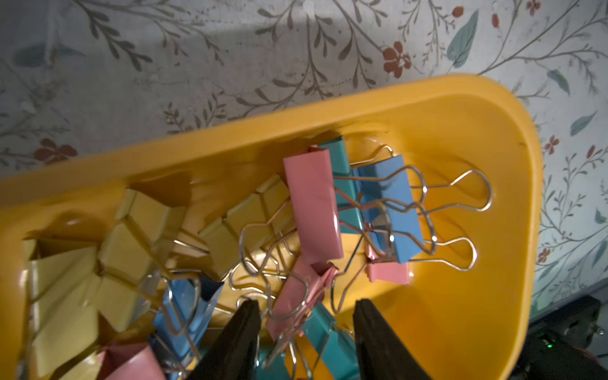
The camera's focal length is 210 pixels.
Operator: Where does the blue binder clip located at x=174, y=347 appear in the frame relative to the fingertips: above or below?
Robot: In the frame, the blue binder clip located at x=174, y=347 is below the fingertips.
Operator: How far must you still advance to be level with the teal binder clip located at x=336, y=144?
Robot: Close to 0.042 metres.
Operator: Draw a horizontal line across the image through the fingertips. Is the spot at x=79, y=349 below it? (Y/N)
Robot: Y.
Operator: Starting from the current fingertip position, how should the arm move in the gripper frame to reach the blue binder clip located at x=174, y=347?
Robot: Travel 0.064 metres to the left, 0.025 metres down and 0.001 metres back.
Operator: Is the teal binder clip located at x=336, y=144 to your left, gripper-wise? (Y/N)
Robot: N
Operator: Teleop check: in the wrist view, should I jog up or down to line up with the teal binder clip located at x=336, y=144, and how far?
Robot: Moving 0.059 metres up aligns it.
